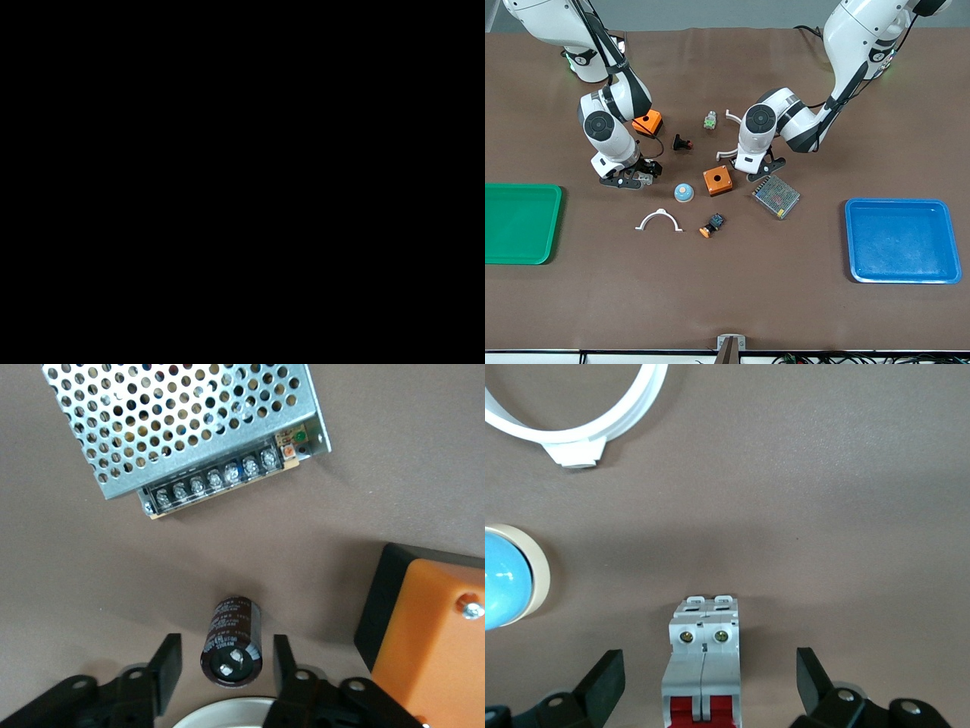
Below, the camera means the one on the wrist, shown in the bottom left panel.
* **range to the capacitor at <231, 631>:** 142 mm
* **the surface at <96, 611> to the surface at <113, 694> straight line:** 91 mm
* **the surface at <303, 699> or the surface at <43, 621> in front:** The surface at <303, 699>
